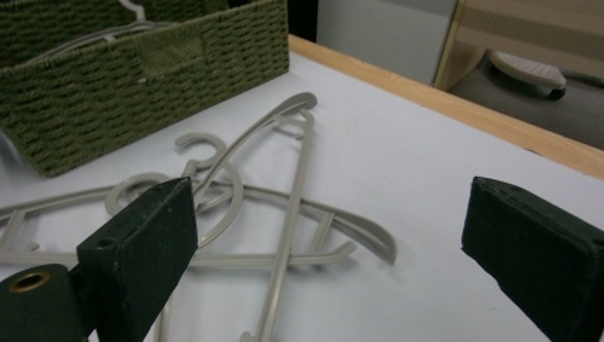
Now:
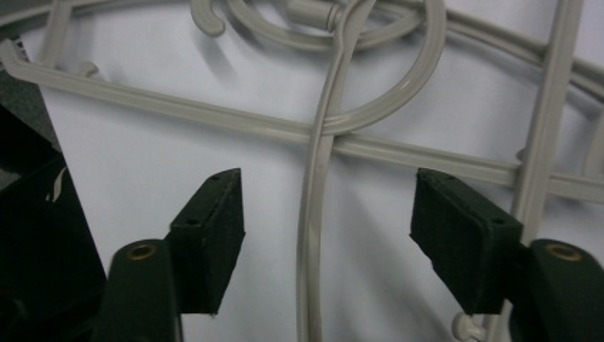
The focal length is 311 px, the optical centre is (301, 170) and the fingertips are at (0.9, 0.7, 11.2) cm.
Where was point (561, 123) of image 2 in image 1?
[306, 227]
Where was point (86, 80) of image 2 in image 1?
[29, 254]
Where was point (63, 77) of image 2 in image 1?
[12, 255]
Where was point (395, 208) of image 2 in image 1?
[224, 293]
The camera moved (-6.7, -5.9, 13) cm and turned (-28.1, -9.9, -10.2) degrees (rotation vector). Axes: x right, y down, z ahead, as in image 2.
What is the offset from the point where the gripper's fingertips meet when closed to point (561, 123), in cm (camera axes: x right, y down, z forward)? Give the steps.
Match in image 1: (306, 227)
Lens distortion: small
Without the rotation = (306, 227) rotated by (28.1, 9.9, 10.2) degrees = (366, 76)
Shift in x = 366 - 561 = -195 px
Pixels from centre = 366 - 301 = 65 px
Depth = (focal length · move right - pixels from centre · move ahead) / shift = (311 · (-6.7) - 65 · 13) / (-195) = (-2083.7 - 845) / (-195) = -2928.7 / (-195) = 15.0 cm
Right of the camera ≈ 12.7 cm
Down from the camera ≈ -2.3 cm
Offset = (right, down, depth) - fingertips = (12.7, -2.3, 15.0) - (0.9, 0.7, 11.2) = (11.8, -3.0, 3.8) cm
Between the fingers? no
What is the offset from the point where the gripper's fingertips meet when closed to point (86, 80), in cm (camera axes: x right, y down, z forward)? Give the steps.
Match in image 1: (29, 254)
Lens distortion: small, but there's too little parallax to triangulate reliably
Estimated depth ≈ 17.0 cm
Right of the camera ≈ -11.9 cm
Down from the camera ≈ -5.0 cm
Offset = (right, down, depth) - fingertips = (-11.9, -5.0, 17.0) - (0.9, 0.7, 11.2) = (-12.8, -5.7, 5.8) cm
Between the fingers? no
